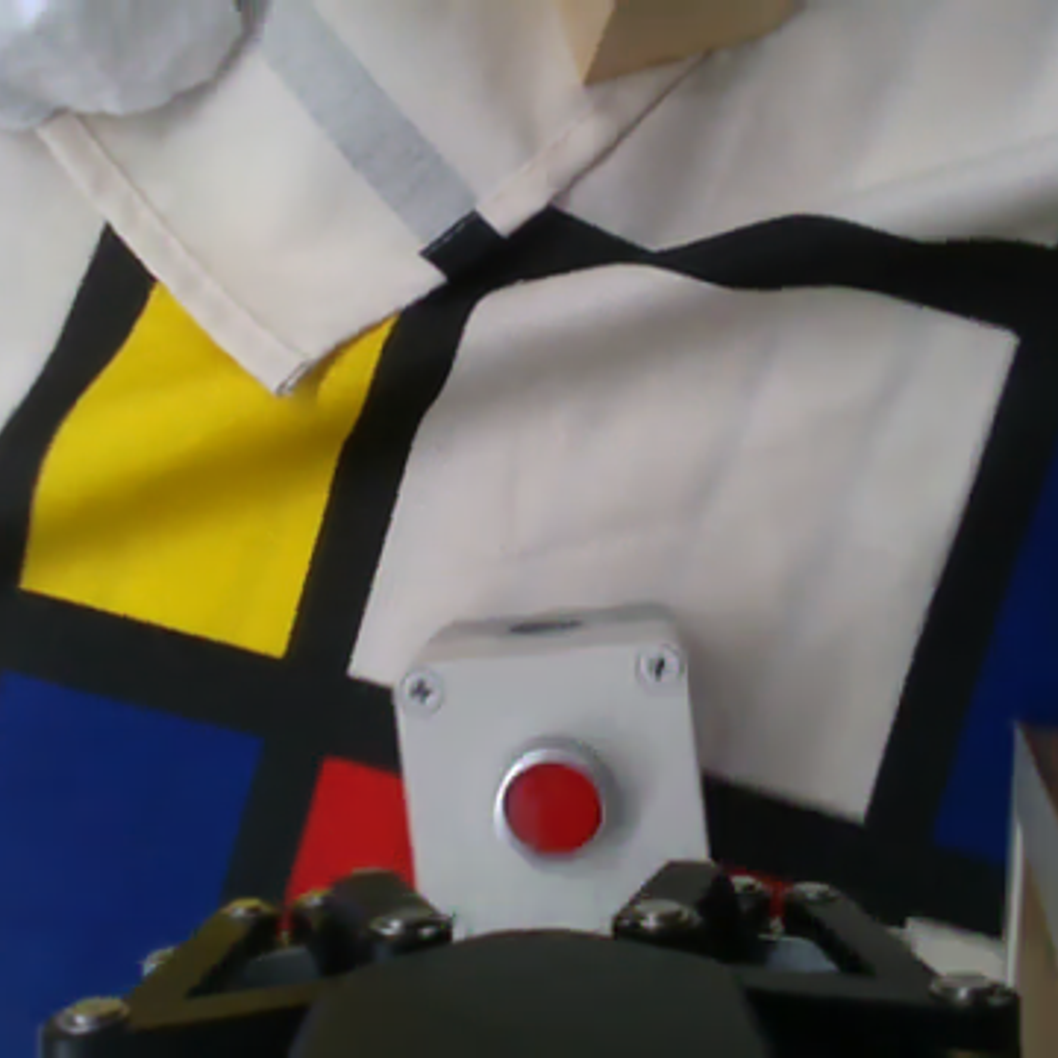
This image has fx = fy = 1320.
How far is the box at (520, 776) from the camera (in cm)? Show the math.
Physical size: about 7.2 cm
Endpoints: (407, 788), (693, 760)
Apparent size = sqrt((693 - 407)^2 + (788 - 760)^2) = 287 px
Distance from the camera = focal length * physical size / apparent size = 1320 * 7.2 / 287 = 33.1 cm
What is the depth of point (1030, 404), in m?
0.402
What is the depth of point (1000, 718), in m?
0.409
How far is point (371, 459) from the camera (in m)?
0.405
